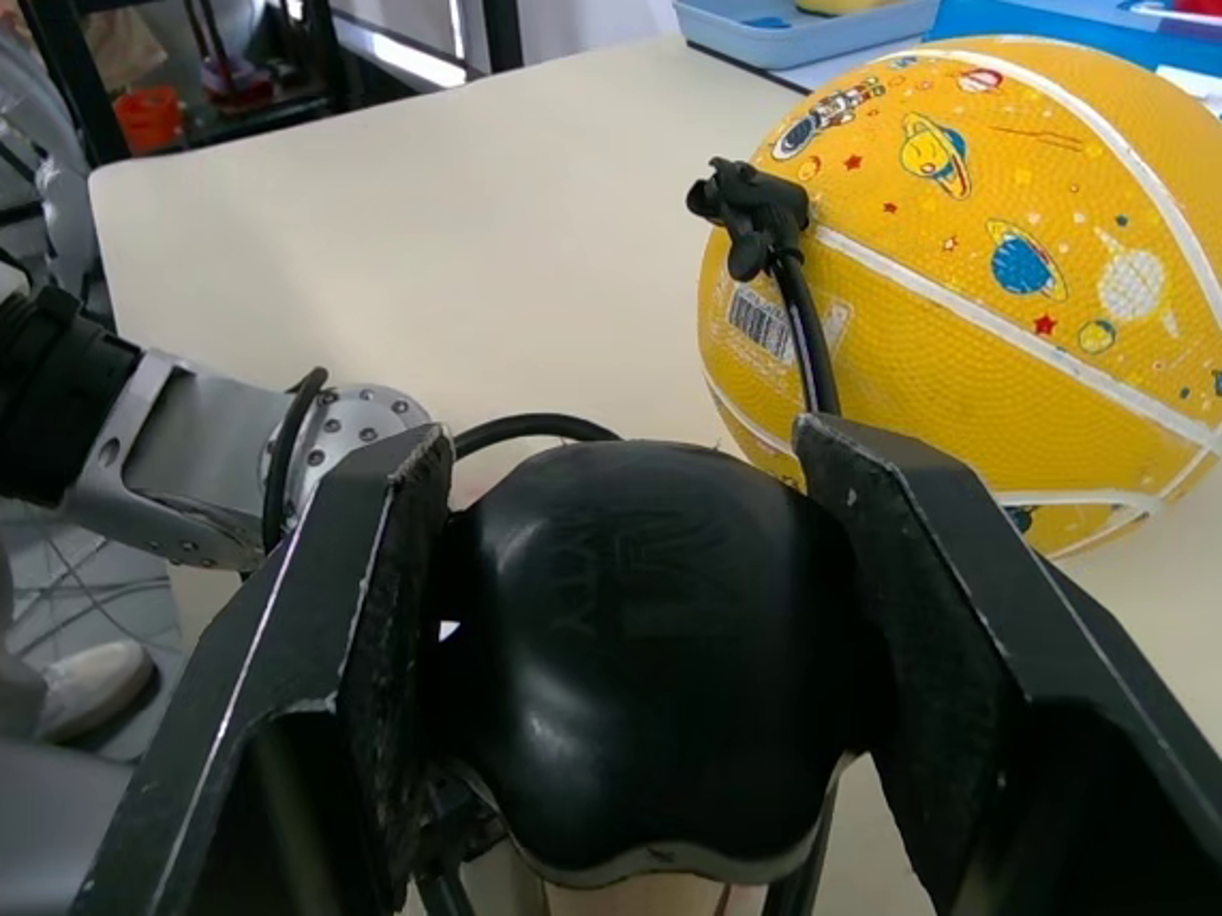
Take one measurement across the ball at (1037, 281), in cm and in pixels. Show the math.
Actual span ~ 14.8 cm
Endpoints: (952, 42), (1126, 527)
Apparent span = sqrt((1126 - 952)**2 + (527 - 42)**2) = 515 px
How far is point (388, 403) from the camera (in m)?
0.272
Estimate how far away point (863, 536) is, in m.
0.080
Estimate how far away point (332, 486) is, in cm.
7.8
